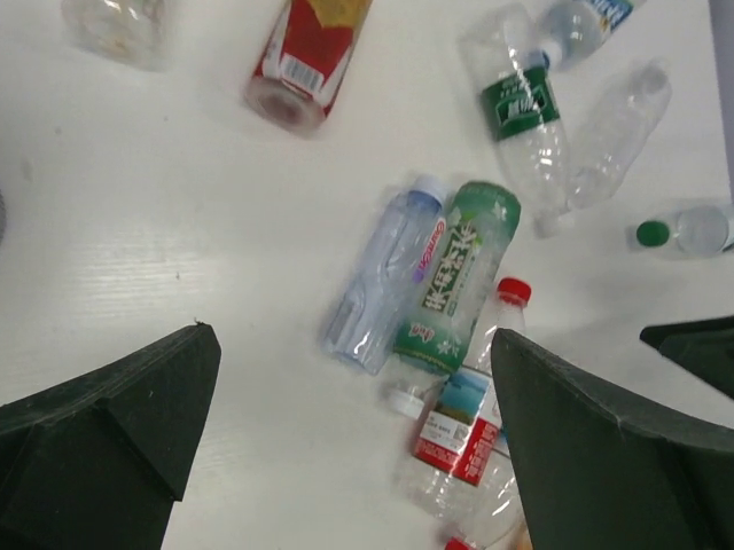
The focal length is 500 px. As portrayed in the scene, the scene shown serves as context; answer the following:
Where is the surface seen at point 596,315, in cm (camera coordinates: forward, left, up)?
(56.9, -26.4, -4.7)

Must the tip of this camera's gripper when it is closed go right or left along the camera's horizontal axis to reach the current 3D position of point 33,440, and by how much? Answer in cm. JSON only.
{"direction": "left", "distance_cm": 4.3}

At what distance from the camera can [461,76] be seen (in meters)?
0.514

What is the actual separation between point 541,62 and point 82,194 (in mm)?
428

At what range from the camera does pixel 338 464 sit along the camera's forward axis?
1.417 ft

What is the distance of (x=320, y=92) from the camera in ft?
1.238

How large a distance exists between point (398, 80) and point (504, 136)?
11.9 centimetres

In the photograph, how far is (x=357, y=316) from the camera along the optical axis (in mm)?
404

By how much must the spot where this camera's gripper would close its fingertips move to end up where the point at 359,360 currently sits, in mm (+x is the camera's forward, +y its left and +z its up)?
(248, 2, -50)

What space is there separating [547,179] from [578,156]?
7.1cm

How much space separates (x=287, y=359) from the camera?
0.420 m

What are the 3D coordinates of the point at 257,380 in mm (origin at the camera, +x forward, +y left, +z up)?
(408, 90, -87)

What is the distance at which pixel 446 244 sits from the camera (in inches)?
17.35

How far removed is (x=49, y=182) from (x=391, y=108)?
295mm

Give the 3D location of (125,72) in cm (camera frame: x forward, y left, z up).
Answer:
(38.4, 18.7, 15.6)

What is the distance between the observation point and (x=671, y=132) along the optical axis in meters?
0.647

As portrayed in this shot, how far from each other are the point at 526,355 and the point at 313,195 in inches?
13.64

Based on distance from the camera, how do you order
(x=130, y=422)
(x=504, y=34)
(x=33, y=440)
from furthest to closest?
(x=504, y=34) → (x=130, y=422) → (x=33, y=440)

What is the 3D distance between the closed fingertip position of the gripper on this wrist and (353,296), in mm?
276

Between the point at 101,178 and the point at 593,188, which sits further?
the point at 593,188

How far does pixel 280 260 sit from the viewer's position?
1.388 ft

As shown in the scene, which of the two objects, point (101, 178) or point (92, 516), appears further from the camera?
point (101, 178)

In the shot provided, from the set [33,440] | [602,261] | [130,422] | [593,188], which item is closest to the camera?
[33,440]

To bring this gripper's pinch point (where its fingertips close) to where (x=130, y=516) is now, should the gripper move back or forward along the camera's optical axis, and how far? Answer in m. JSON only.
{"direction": "back", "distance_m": 0.053}

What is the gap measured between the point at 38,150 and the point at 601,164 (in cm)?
51.8

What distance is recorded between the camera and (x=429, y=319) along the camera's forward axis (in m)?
0.416

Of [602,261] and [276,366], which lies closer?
[276,366]
